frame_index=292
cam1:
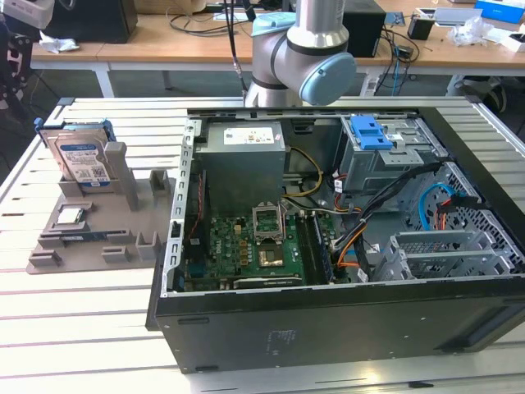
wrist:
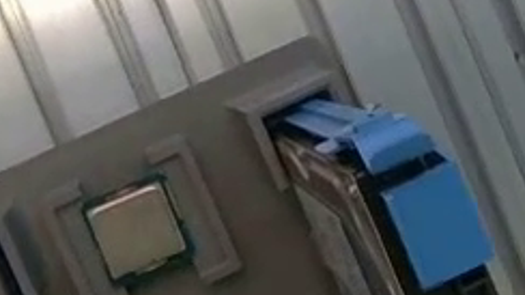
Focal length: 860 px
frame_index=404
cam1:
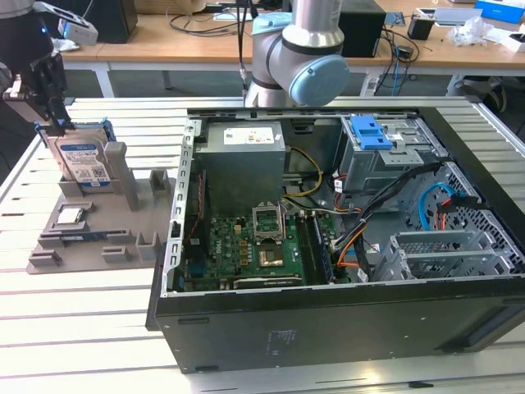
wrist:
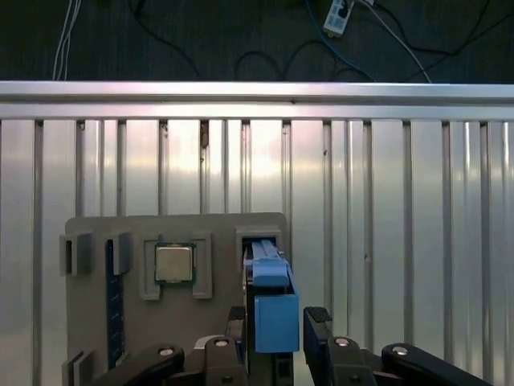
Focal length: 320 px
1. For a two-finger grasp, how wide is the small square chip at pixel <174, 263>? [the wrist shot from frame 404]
0.033 metres
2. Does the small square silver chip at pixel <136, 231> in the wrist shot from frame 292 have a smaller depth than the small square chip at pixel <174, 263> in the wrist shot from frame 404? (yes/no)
No
